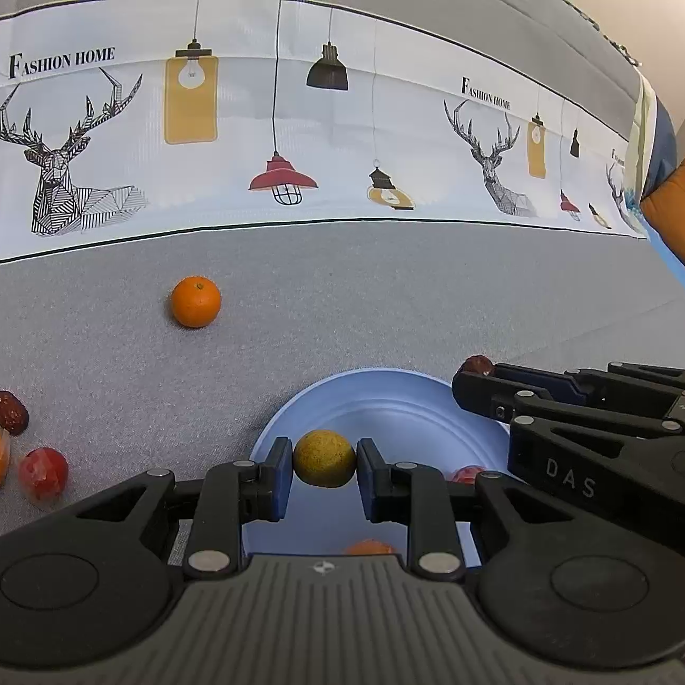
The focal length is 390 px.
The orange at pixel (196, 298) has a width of 3.8cm.
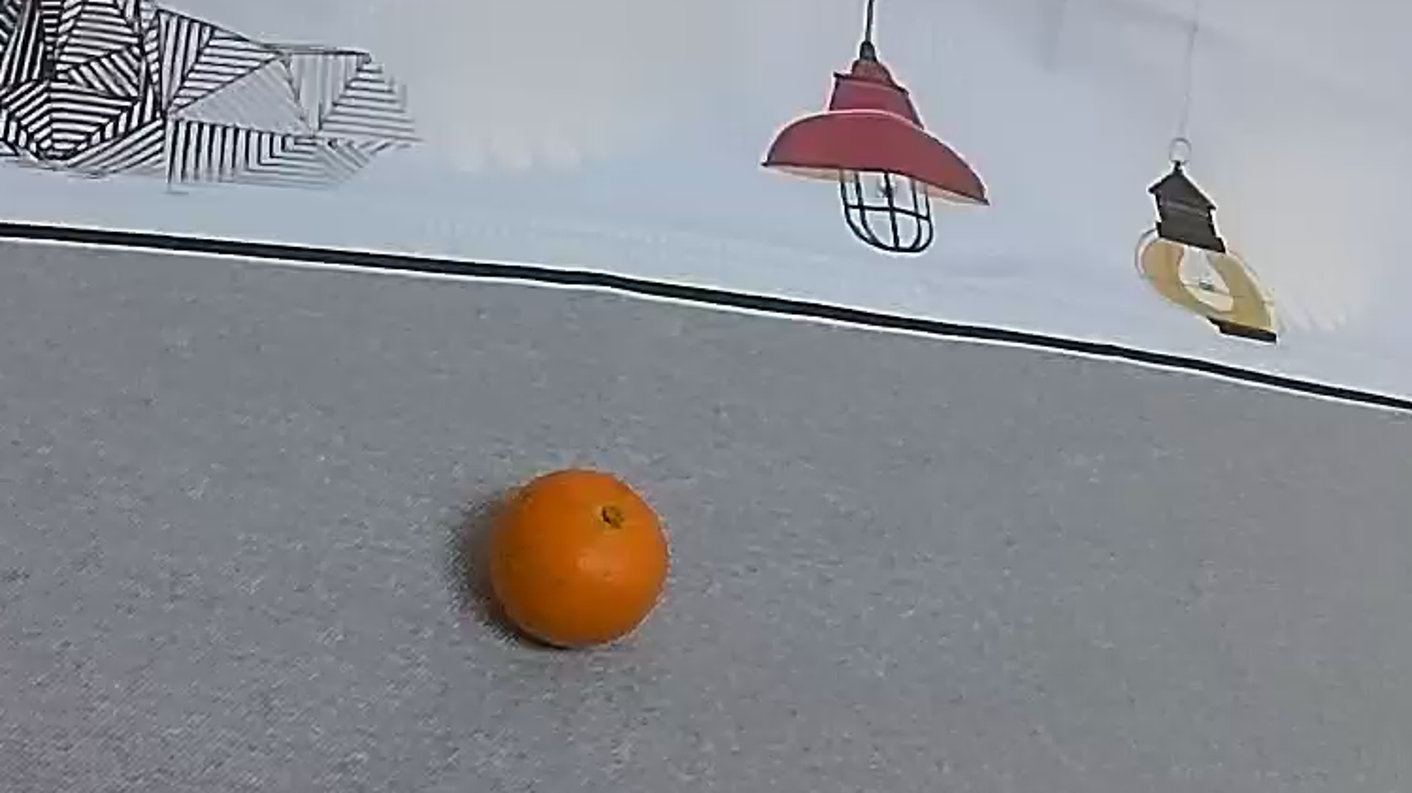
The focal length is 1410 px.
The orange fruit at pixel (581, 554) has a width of 3.8cm.
